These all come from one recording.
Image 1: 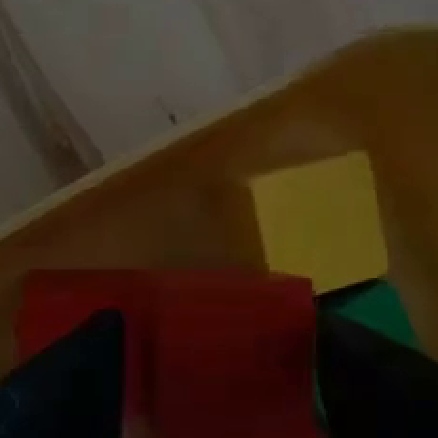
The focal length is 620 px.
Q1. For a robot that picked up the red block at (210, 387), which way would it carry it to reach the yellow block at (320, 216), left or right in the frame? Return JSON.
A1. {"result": "right"}

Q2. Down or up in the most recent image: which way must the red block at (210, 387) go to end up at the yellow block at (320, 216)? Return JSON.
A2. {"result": "up"}

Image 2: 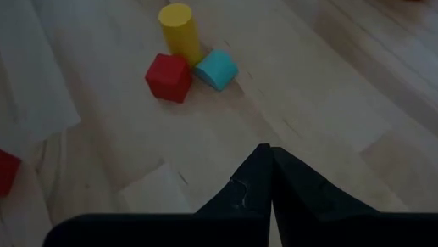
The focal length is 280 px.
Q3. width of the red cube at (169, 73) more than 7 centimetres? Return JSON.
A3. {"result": false}

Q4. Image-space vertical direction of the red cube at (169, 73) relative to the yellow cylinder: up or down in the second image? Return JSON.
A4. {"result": "down"}

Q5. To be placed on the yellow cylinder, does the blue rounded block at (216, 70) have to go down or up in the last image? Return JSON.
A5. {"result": "up"}

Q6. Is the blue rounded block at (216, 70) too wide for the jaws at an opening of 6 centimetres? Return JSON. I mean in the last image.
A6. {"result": false}

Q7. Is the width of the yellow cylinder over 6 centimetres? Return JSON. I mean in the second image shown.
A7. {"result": false}

